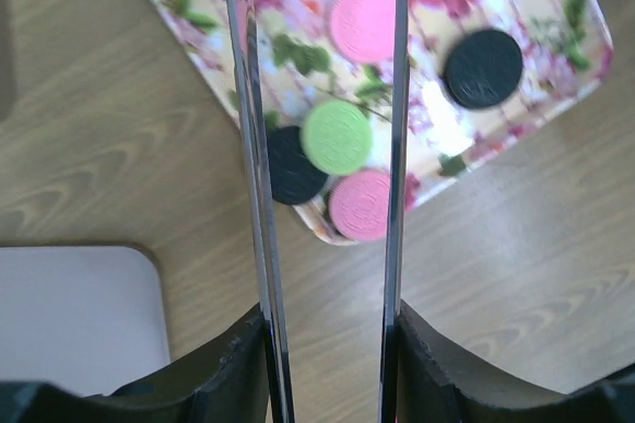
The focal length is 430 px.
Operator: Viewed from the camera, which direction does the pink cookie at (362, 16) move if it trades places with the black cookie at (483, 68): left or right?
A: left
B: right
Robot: B
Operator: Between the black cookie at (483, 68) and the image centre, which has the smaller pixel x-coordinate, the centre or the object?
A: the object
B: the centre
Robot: B
